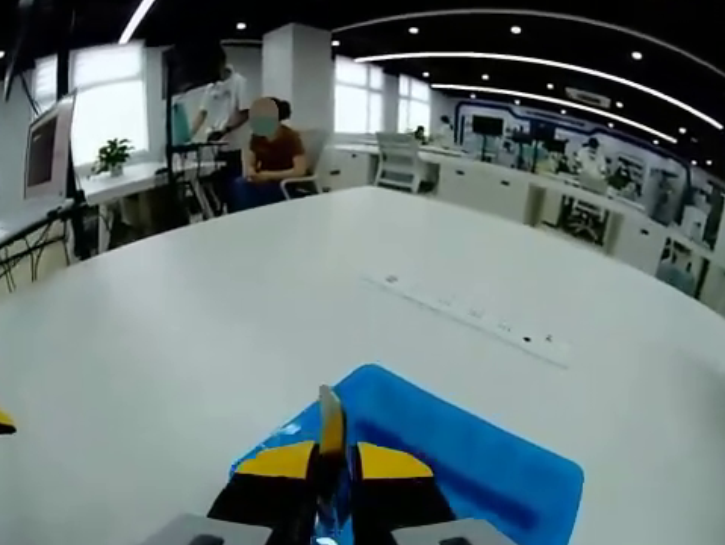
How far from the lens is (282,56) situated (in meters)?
3.349

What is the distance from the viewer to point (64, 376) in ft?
0.682

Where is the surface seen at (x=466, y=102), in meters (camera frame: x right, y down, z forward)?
(2.071, -3.272, 5.324)

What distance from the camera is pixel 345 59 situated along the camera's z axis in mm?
4396

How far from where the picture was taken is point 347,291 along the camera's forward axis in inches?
16.22

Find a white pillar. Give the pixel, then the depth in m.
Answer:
[295,74], 3.399 m

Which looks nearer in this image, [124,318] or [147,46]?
[124,318]

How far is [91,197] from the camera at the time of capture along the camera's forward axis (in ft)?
4.424

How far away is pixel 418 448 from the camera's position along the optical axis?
0.199 metres

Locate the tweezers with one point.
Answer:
(329, 432)

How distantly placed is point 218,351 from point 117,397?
0.114 m

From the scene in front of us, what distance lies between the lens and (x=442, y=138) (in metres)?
4.963

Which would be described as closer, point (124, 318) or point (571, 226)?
point (124, 318)

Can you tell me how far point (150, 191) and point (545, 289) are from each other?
2.771 metres

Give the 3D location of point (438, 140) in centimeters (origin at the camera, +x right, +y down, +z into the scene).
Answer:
(129.5, -220.8, 493.7)

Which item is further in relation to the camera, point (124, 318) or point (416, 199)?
point (416, 199)

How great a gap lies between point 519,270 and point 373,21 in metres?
4.089

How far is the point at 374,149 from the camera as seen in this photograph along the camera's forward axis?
9.929 ft

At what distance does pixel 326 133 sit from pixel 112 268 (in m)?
1.865
